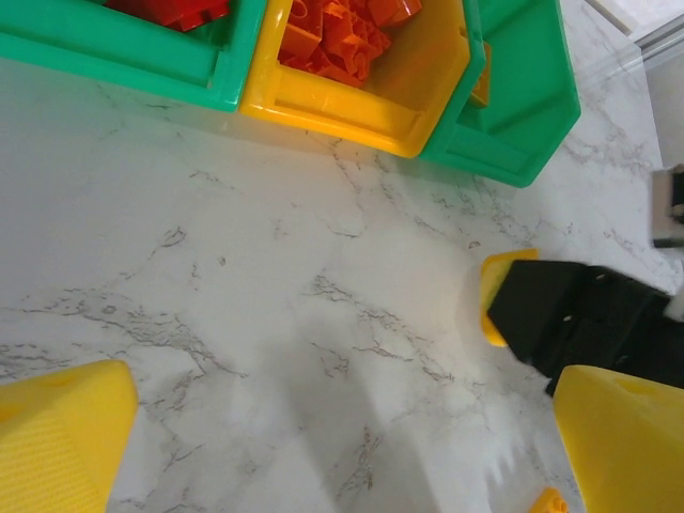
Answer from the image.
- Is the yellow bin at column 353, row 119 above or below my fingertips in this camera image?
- above
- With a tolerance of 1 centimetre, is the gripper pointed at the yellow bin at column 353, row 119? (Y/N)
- N
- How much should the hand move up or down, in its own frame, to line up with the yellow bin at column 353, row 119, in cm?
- up: 2.3 centimetres
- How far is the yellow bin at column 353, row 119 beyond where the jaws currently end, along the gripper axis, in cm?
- 17.7 centimetres
